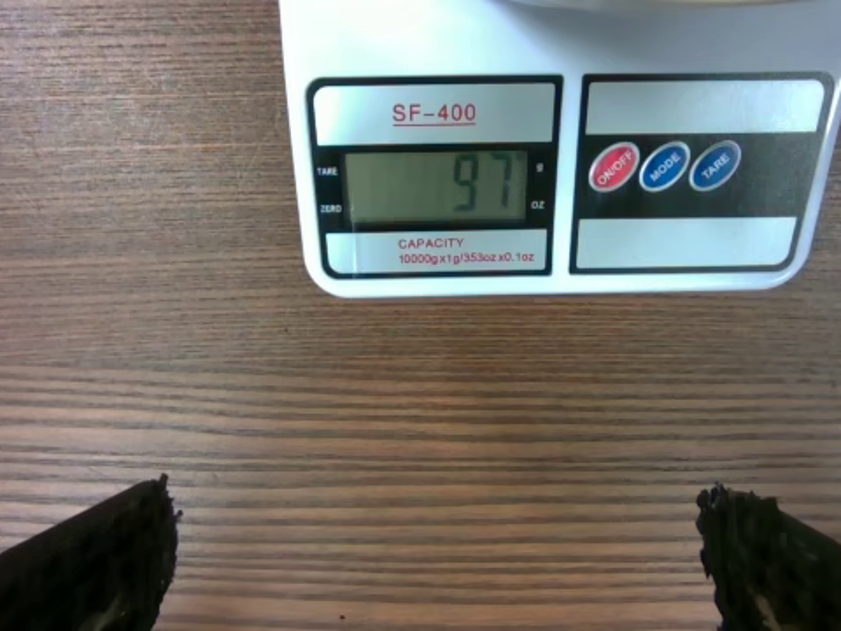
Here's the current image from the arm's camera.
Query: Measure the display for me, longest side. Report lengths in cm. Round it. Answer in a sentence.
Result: In real life, the display is about 5 cm long.
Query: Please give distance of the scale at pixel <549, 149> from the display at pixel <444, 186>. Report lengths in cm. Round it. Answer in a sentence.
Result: Going straight from the scale at pixel <549, 149> to the display at pixel <444, 186> covers 3 cm.
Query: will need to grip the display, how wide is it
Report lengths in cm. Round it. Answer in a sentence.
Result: The display is roughly 2 cm across.
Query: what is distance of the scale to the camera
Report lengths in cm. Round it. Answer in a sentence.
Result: In this image, the depth of the scale is roughly 16 cm.
